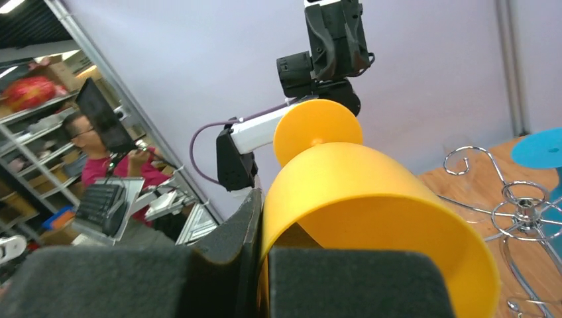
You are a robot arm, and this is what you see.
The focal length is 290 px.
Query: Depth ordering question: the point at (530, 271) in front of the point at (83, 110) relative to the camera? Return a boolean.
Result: True
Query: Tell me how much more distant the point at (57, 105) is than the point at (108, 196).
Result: Roughly 3010 mm
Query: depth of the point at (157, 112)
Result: Roughly 882 mm
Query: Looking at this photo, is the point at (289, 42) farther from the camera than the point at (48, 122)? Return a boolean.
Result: False
